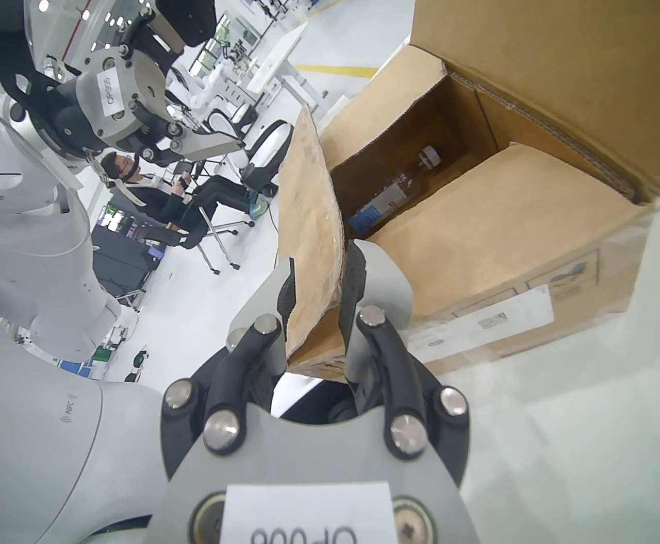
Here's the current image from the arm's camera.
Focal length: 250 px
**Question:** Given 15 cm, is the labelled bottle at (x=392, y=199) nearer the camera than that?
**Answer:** no

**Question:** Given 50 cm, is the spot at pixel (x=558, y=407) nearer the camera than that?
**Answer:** yes

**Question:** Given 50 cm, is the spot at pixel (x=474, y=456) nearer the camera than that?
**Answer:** yes

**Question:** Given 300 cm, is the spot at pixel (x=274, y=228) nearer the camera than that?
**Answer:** yes

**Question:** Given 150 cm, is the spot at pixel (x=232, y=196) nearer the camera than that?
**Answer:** no

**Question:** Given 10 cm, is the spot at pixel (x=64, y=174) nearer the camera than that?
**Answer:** no

